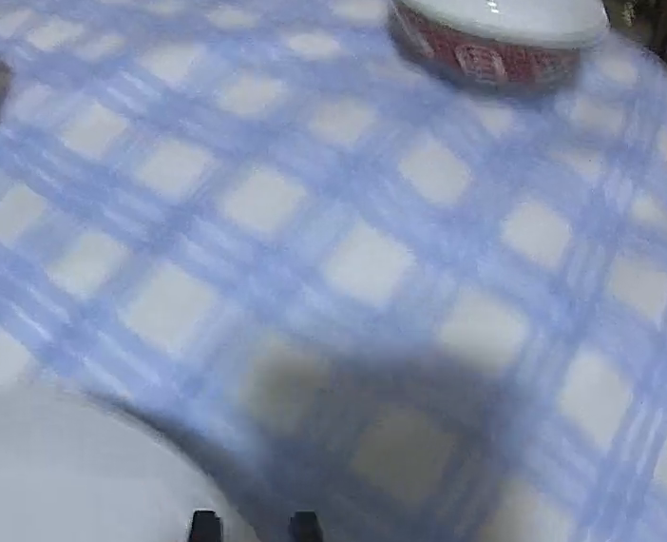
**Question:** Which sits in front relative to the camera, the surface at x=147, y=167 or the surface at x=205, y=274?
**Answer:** surface at x=205, y=274

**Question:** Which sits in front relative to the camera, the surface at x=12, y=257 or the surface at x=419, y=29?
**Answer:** surface at x=12, y=257

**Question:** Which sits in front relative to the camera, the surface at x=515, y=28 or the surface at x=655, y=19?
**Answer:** surface at x=515, y=28

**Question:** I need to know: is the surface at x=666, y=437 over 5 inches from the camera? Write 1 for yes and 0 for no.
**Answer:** 1

